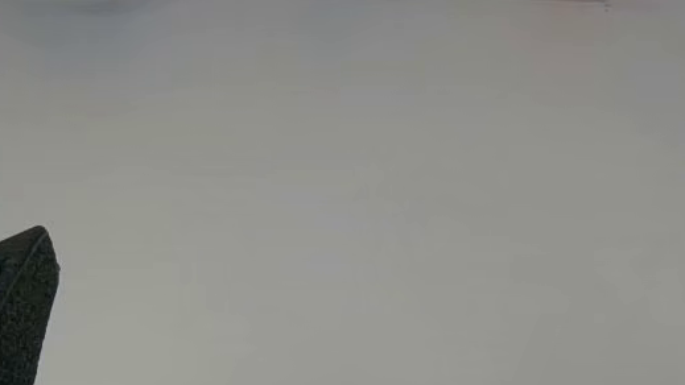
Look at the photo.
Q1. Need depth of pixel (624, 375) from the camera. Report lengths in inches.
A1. 11.2 in

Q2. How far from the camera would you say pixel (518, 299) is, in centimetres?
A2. 31.5 cm

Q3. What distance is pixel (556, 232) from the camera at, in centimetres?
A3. 34.8 cm

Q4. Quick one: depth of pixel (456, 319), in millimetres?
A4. 304 mm

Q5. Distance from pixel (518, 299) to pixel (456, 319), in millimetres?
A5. 27 mm

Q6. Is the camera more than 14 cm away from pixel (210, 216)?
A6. yes

